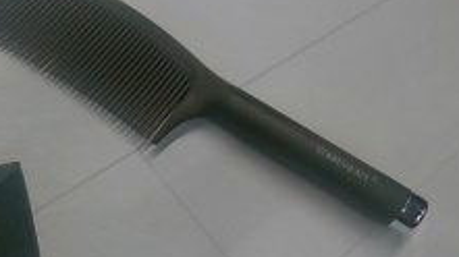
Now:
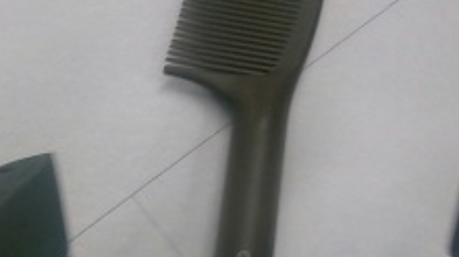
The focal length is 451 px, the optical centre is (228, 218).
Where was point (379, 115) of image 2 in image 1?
[328, 104]
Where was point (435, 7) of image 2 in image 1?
[370, 34]
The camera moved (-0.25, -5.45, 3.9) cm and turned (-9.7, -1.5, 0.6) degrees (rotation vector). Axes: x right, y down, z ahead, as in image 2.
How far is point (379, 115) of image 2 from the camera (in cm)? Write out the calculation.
In image 1: (328, 104)
Lens distortion: small
With the camera's turn undone = (328, 104) rotated by (9.7, 1.5, -0.6) degrees = (345, 16)
Disparity in y = 16 − 115 = -99 px
Pixels from centre = 16 − 218 = -202 px
Depth = (focal length × move down − pixels from centre × move ahead) / disparity = (451 × (-5.45) − (-202) × 3.9) / (-99) = (-2457.95 − (-787.8)) / (-99) = -1670.15 / (-99) = 16.9 cm
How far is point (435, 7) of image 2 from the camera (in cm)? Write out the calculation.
In image 1: (370, 34)
Lens distortion: small
With the camera's turn undone = (370, 34) rotated by (9.7, 1.5, -0.6) degrees = (394, -67)
Disparity in y = -67 − 7 = -74 px
Pixels from centre = -67 − 218 = -285 px
Depth = (focal length × move down − pixels from centre × move ahead) / disparity = (451 × (-5.45) − (-285) × 3.9) / (-74) = (-2457.95 − (-1111.5)) / (-74) = -1346.45 / (-74) = 18.2 cm
